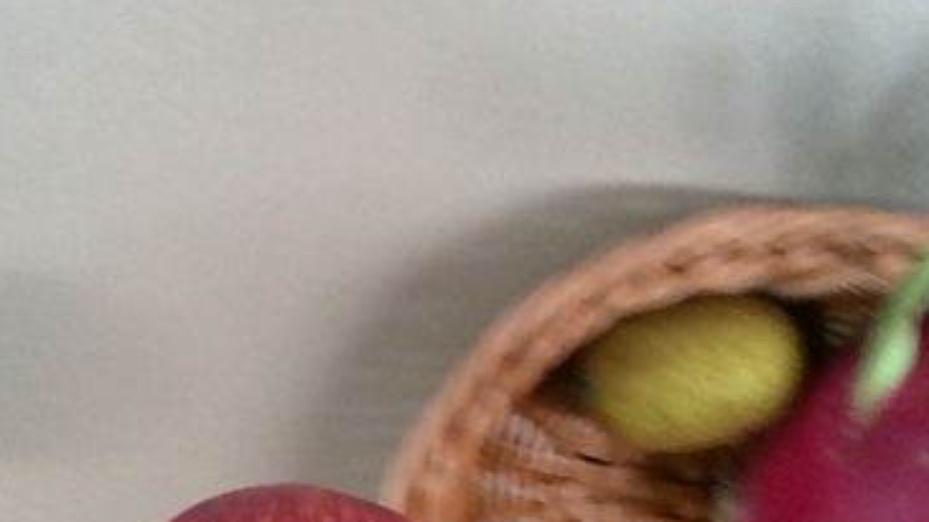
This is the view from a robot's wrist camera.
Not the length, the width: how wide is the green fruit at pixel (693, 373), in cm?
About 6.5 centimetres.
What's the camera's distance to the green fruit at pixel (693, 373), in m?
About 0.293 metres.
